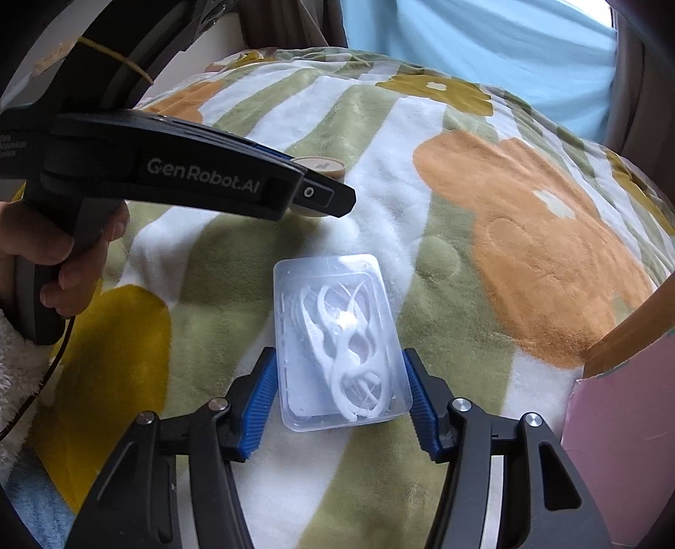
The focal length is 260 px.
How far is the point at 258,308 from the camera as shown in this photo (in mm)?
141

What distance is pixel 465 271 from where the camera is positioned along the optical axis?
141mm

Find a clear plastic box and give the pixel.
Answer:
[337, 342]

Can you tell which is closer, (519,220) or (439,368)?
(439,368)

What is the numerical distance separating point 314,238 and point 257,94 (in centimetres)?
29.6

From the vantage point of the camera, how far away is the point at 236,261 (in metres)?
0.153

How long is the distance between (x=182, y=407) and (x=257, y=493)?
6.3 cm

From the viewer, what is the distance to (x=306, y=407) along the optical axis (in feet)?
0.331

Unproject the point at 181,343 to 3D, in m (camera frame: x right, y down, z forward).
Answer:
(-0.093, 0.034, 0.134)

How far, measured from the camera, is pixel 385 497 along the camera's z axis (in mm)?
88

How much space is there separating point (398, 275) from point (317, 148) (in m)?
0.150

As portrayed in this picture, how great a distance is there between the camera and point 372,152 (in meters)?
0.210

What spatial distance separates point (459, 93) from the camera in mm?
374

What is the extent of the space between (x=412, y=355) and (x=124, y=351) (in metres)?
0.172

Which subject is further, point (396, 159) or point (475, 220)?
point (396, 159)

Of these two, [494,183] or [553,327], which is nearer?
[553,327]

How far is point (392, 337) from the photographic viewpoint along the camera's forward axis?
116mm

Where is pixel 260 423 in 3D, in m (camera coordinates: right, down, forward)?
(-0.027, 0.048, 0.080)
